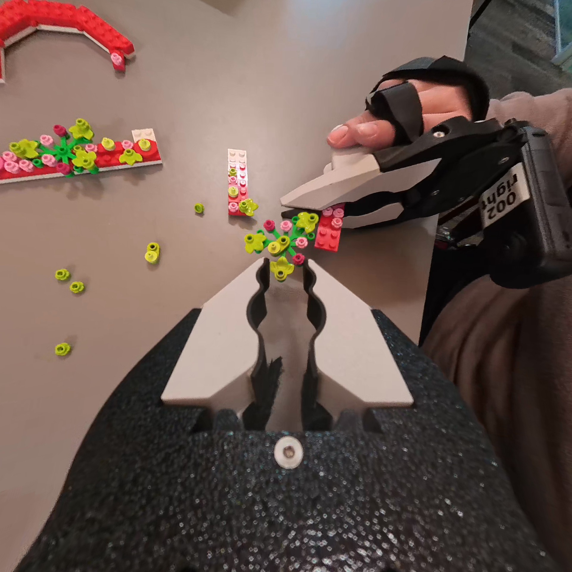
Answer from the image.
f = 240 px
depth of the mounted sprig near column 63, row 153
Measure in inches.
About 6.6 inches
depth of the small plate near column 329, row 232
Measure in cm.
About 16.8 centimeters
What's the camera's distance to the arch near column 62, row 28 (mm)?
About 201 millimeters
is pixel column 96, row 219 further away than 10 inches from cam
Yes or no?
No
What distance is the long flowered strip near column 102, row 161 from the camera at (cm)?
About 17.8 centimeters
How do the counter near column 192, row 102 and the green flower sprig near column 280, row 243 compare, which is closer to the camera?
The green flower sprig
